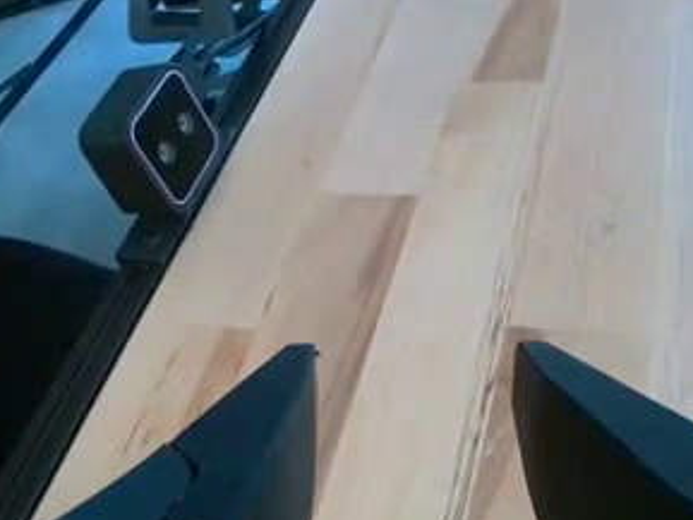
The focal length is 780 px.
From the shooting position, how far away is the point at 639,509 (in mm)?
70

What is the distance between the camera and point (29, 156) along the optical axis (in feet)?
6.16

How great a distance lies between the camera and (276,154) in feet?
1.12

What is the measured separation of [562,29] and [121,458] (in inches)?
10.13

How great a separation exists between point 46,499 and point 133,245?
10.8 cm

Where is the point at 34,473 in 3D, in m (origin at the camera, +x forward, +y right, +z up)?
(0.264, -0.105, -0.072)

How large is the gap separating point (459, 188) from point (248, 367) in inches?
4.14

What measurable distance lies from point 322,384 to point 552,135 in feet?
0.44

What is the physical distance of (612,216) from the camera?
27.0cm

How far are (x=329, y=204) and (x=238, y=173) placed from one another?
0.05 meters

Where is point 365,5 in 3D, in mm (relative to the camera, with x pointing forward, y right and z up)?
(403, 10, 133)

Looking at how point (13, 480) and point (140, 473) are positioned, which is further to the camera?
point (13, 480)

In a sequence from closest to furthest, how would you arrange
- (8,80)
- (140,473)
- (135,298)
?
(140,473) → (135,298) → (8,80)

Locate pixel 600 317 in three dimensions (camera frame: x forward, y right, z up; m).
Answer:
(0.245, 0.080, -0.018)

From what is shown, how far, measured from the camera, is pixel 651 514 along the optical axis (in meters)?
0.07

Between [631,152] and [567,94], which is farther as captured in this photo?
[567,94]

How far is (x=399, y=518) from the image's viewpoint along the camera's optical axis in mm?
221

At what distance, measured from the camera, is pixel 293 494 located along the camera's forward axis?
8.5 centimetres

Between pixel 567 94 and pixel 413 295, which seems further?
pixel 567 94

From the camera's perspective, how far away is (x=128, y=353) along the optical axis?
11.38 inches

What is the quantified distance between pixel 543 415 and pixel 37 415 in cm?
23.6

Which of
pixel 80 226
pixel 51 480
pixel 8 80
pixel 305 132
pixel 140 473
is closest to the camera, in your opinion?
pixel 140 473

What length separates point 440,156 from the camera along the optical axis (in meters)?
0.31
